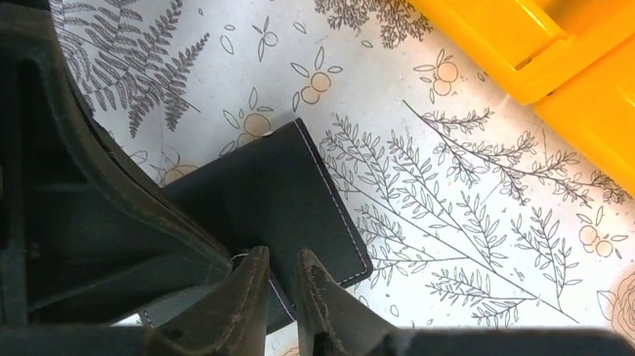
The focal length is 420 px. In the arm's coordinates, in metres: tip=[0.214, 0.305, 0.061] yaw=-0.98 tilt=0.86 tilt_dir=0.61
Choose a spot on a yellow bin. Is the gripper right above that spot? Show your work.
Yellow bin: at (576, 33)
Going straight down, the gripper lands at: (284, 245)
Error right in the picture ≈ 0.111 m
Error up in the picture ≈ 0.083 m
Picture right, in the arm's axes = (cos(yaw), sin(yaw)) = (cos(-0.98), sin(-0.98)) = (0.557, -0.830)
Picture up, in the arm's axes = (-sin(yaw), cos(yaw)) = (0.830, 0.557)
Move = error right · picture right + error up · picture up = 0.111 · (0.557, -0.830) + 0.083 · (0.830, 0.557) = (0.131, -0.046) m
Target = tip + move = (0.214, 0.305) + (0.131, -0.046) = (0.345, 0.259) m
Distance to move = √(0.131² + (-0.046)²) = 0.139 m
Lined up (within 0.02 m)? 0.139 ≥ 0.02, so no
